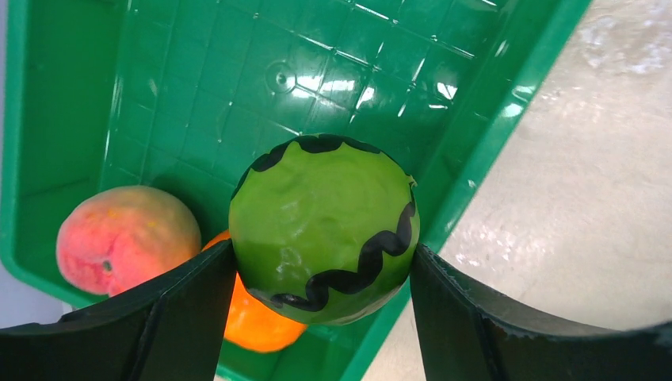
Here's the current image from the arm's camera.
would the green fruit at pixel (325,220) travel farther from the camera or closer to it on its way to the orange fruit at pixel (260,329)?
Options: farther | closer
farther
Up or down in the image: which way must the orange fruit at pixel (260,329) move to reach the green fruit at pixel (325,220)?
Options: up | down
up
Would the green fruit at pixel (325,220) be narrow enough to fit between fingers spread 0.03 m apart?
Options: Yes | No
No
